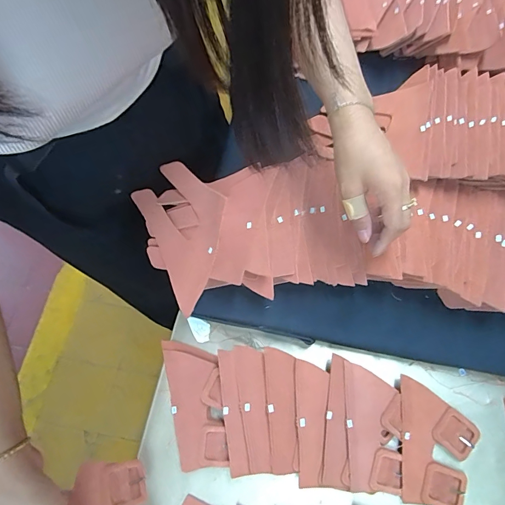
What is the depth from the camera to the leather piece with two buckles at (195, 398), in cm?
46.1
